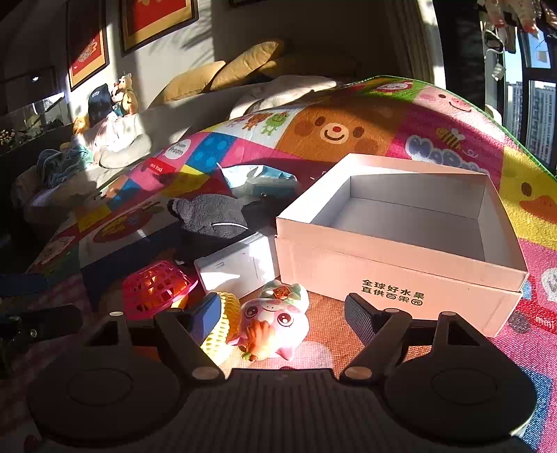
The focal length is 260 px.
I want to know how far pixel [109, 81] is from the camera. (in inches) Approximately 55.6 in.
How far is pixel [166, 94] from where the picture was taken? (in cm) It's 119.4 cm away.
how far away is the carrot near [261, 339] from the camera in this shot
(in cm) Roughly 15.1 cm from the viewpoint.
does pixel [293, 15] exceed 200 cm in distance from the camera Nope
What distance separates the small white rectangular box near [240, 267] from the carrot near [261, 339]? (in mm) 75 mm
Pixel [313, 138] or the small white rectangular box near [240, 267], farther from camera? Pixel [313, 138], I'd say.
